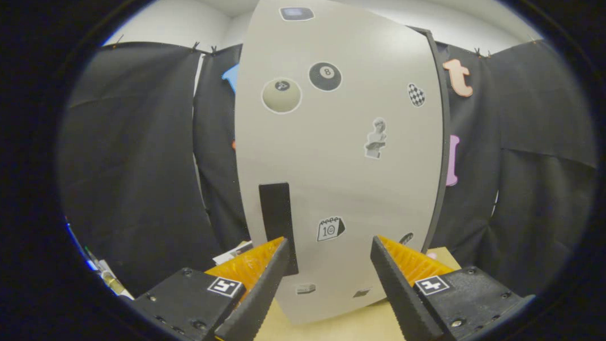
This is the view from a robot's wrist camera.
Question: Looking at this photo, is the spot at (234, 219) or the spot at (442, 120) farther from where the picture was taken? Answer in JSON.
Answer: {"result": "spot at (234, 219)"}

Question: Which object, the spot at (183, 248) or the spot at (259, 256), has more distance to the camera? Answer in JSON.
Answer: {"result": "spot at (183, 248)"}

Question: How far back from the lens is the spot at (455, 98)? I need it in inches. Answer in JSON.
Answer: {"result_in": 25.0}

Question: Say the depth of the spot at (209, 187). I need it in inches. Answer in JSON.
Answer: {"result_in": 37.8}

Question: what is distance between the spot at (183, 248) and the spot at (234, 219)
I need it in inches. Answer in JSON.
Answer: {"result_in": 16.0}

Question: What's the depth of the spot at (218, 106) in this frame? I need it in inches. Answer in JSON.
Answer: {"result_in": 34.5}

